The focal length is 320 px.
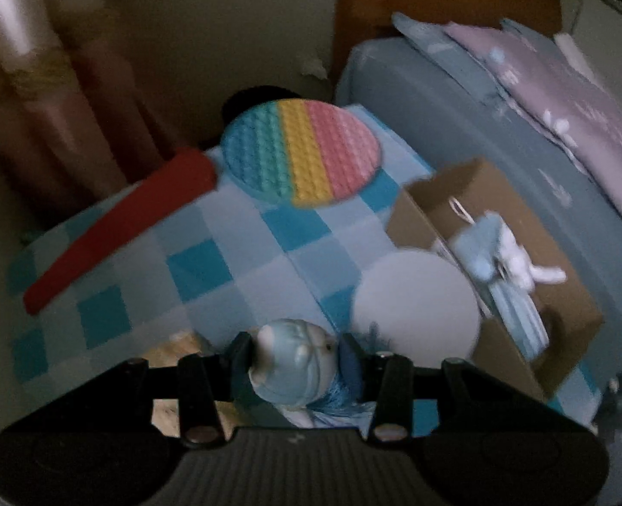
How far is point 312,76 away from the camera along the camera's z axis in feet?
3.48

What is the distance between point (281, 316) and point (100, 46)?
0.43 metres

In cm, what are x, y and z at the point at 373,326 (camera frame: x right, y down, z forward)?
(4.1, 4.7, 20.2)

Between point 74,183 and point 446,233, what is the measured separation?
49.1cm

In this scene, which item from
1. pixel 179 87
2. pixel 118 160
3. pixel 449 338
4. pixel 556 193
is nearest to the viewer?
pixel 449 338

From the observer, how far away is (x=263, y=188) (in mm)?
335

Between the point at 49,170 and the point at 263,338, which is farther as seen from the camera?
the point at 49,170

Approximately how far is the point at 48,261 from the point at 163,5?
0.78 m

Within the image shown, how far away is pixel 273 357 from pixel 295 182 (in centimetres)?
24.2

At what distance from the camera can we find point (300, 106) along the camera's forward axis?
16.31 inches

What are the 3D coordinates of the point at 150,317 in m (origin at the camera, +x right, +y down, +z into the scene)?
(-0.146, 0.058, 0.264)

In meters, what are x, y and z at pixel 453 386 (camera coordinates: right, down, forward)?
(0.037, 0.034, 0.071)

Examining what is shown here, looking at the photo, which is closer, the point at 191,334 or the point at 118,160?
the point at 191,334

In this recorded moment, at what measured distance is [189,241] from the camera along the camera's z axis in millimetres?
307

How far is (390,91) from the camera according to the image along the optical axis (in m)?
0.81

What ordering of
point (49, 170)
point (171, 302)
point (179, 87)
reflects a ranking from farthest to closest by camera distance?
point (179, 87)
point (49, 170)
point (171, 302)

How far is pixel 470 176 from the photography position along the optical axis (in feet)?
1.07

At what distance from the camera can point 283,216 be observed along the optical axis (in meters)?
0.33

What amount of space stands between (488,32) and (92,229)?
1.07 metres

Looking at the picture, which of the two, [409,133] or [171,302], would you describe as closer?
[171,302]

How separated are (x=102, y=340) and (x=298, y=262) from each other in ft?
0.67

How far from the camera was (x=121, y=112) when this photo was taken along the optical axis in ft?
1.32

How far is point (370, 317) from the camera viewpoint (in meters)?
0.20
